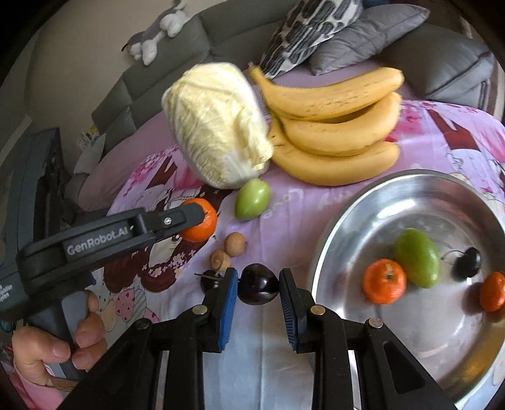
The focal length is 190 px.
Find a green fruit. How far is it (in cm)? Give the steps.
Pixel: (253, 197)
Edge pixels: (245, 220), (260, 179)
Size in the image = sqrt((260 - 245)**2 + (220 - 179)**2) = 44 px
Actual size ~ 5.1 cm
Distance = focal length * actual size / size in the image = 190 * 5.1 / 44 = 22.0 cm
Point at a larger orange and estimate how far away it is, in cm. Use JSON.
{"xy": [384, 279], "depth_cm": 11.9}
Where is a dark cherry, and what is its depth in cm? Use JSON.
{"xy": [258, 284], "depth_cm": 11.7}
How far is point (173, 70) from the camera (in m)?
0.82
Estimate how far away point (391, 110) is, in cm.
15.7
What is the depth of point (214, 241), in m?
0.24
